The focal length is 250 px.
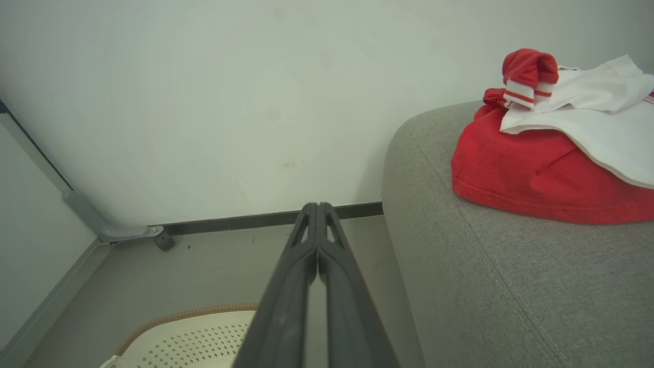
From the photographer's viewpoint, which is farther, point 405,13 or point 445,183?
point 405,13

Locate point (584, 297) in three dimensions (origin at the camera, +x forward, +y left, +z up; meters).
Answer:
(0.172, -0.186, -0.069)

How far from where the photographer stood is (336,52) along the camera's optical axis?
0.48m

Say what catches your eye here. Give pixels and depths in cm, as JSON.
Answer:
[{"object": "clothing", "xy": [531, 173], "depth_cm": 21.3}, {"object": "seat", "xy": [485, 286], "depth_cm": 21.9}]

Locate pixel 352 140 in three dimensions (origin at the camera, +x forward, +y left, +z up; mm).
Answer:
(598, -59, 150)

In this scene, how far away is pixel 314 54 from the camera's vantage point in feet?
1.59

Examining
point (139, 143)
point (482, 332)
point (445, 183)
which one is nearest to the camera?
point (482, 332)

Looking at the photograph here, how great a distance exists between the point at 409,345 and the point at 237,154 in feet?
1.88

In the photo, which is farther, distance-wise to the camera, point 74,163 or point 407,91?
point 74,163

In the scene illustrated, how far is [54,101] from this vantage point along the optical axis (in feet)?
1.80

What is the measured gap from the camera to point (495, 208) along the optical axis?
251 millimetres

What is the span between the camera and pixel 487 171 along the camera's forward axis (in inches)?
9.69

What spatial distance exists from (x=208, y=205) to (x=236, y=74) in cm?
39.2

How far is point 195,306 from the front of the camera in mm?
609

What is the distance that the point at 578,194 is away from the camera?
0.654ft

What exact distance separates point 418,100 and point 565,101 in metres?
0.34

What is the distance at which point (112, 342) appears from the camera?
56.6 cm

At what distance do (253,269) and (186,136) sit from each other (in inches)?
14.81
